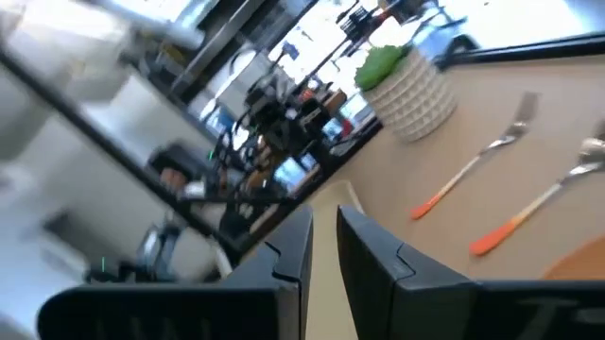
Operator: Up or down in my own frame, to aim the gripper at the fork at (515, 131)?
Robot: down
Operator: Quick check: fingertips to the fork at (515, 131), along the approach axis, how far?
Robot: 28.4 centimeters
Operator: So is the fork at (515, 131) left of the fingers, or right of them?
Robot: right
